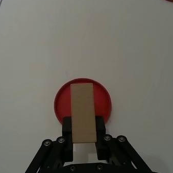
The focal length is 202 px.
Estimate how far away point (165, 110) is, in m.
0.217
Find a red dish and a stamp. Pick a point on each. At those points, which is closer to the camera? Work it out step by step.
Red dish: pixel (62, 101), depth ≈ 22.1 cm
Stamp: pixel (82, 113), depth ≈ 15.7 cm
Depths: 15.7 < 22.1
Closer: stamp
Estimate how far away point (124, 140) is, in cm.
14.7
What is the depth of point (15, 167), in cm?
20.2
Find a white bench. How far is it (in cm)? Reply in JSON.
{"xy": [119, 39], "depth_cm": 26.3}
